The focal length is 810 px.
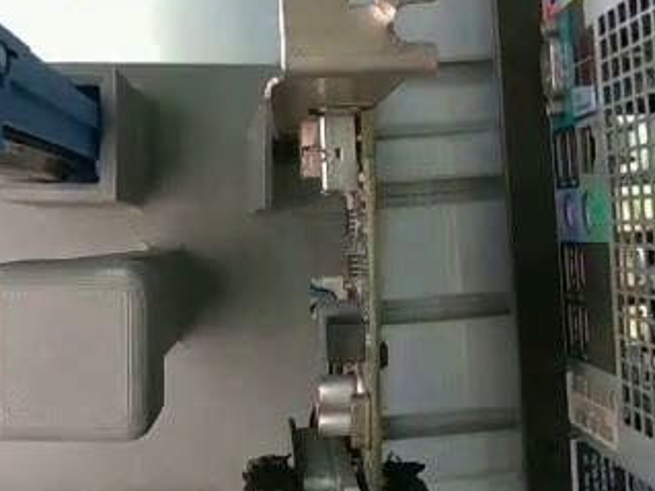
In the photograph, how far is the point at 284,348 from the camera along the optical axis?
0.886 ft

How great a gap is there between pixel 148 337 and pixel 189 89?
151mm

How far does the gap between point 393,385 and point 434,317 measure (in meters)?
0.03

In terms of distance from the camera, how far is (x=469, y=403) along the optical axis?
27.9 centimetres

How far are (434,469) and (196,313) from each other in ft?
0.32

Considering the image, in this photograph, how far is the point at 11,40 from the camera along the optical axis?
0.15 metres

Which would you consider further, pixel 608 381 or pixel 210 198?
pixel 210 198

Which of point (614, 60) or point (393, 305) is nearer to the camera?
point (614, 60)

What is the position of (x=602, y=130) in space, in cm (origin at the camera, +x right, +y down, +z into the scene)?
(7.4, -3.1, 22.2)

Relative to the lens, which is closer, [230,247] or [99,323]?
[99,323]

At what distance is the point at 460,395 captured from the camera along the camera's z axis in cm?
27.9

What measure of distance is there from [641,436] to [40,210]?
0.634 ft

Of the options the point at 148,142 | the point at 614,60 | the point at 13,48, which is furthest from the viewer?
the point at 148,142

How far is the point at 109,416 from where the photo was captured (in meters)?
0.13

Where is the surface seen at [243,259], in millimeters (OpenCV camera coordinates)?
(-28, 5, 268)

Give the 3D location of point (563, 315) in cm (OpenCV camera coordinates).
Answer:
(7.5, 2.2, 26.2)

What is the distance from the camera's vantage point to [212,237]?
0.878ft

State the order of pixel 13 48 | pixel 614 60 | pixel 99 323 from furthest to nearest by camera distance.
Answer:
pixel 614 60 > pixel 13 48 > pixel 99 323

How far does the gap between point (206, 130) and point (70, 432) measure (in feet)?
0.51

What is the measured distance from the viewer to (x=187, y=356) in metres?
0.27

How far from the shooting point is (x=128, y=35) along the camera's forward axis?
0.27 meters

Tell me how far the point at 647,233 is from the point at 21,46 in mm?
151

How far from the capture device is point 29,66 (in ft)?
0.53
